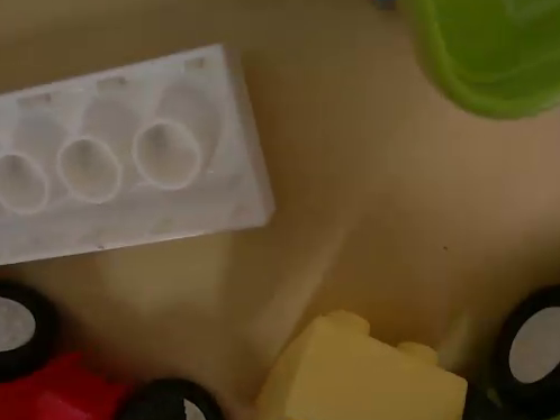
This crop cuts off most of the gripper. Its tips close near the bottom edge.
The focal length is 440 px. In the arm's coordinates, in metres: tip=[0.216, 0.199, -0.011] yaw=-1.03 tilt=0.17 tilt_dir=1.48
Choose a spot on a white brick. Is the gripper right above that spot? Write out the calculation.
White brick: at (102, 162)
Going straight down, the gripper lands at: (324, 367)
Gap right in the image: about -0.042 m
Gap up in the image: about 0.052 m
Image right, in the arm's axes = (cos(yaw), sin(yaw)) = (cos(-1.03), sin(-1.03)) = (0.515, -0.857)
Image up, in the arm's axes = (-sin(yaw), cos(yaw)) = (0.857, 0.515)
Move = gap right * image right + gap up * image up = -0.042 * (0.515, -0.857) + 0.052 * (0.857, 0.515) = (0.023, 0.063) m
Target = tip + move = (0.216, 0.199) + (0.023, 0.063) = (0.239, 0.262) m
Length of the move = sqrt(0.023^2 + 0.063^2) = 0.067 m
Lined up (within 0.02 m)? 0.067 >= 0.02, so no
